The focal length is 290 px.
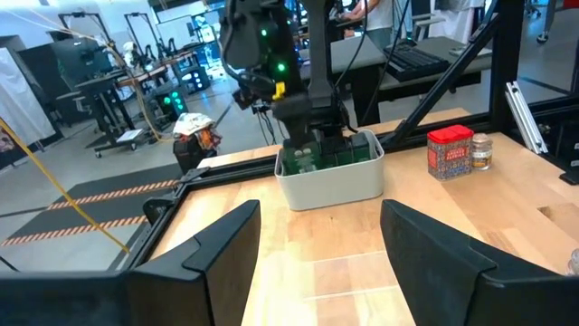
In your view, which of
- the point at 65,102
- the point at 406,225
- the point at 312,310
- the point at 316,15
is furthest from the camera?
the point at 65,102

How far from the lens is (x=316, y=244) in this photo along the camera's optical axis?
0.461 meters

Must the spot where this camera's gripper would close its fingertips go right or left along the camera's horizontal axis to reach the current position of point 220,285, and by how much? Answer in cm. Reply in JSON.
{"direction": "left", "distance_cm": 2.7}

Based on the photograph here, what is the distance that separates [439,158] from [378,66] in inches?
17.82

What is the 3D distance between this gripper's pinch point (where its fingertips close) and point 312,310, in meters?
0.300

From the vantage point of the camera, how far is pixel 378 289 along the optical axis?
1.205 feet

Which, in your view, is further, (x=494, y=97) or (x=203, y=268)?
(x=494, y=97)

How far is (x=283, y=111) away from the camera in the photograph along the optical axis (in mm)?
420

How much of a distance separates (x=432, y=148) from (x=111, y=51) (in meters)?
4.437

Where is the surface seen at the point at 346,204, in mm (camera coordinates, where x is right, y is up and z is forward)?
(100, -70, 533)

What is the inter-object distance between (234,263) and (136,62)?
16.044 ft

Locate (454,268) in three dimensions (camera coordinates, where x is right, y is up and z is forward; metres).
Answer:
(0.036, -0.023, 0.064)

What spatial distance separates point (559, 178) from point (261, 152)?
24.44 inches

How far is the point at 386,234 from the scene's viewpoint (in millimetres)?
100

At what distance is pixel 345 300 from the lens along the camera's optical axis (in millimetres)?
364

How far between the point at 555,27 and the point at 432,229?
6.038 m

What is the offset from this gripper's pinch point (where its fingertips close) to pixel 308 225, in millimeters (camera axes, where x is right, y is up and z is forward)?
(19, -85, 397)

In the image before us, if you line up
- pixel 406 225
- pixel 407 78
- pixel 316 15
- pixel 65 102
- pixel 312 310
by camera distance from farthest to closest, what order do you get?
pixel 65 102 > pixel 407 78 > pixel 316 15 > pixel 312 310 > pixel 406 225

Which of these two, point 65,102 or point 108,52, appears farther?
point 65,102

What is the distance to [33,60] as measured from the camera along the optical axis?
4.431 meters

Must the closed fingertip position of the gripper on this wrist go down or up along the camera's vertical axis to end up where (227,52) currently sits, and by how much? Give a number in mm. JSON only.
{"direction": "up", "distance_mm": 168}

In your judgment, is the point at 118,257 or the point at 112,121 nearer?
the point at 118,257

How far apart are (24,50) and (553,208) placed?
613.3 cm

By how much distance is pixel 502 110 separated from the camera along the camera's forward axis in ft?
1.985

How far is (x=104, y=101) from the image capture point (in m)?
3.991

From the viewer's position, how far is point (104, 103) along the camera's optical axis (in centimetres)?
400.4

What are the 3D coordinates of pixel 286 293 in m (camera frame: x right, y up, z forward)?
(-0.007, -0.172, 0.394)
